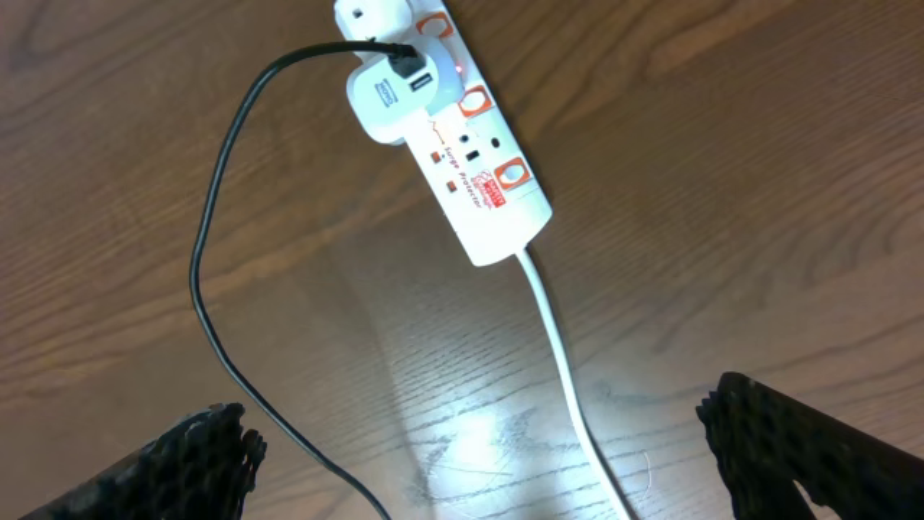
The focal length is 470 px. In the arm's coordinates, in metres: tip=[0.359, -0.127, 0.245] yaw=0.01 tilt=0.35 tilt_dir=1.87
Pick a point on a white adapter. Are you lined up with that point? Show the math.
White adapter: pixel (430, 110)
Spot straight below the gripper: (495, 271)
Offset right in the picture ~ -0.039 m
Offset up in the picture ~ 0.105 m
Picture right, in the arm's axes = (cos(yaw), sin(yaw)) = (cos(0.01), sin(0.01)) = (1.000, 0.010)
Picture up, in the arm's axes = (-sin(yaw), cos(yaw)) = (-0.010, 1.000)
Move = offset right * picture right + offset up * picture up = -0.039 * (1.000, 0.010) + 0.105 * (-0.010, 1.000) = (-0.040, 0.105) m
Goal = tip + move = (0.359, -0.127) + (-0.040, 0.105) = (0.319, -0.022) m
Distance to move = sqrt((-0.040)**2 + 0.105**2) = 0.112 m
Lined up (within 0.02 m)? 0.112 >= 0.02, so no
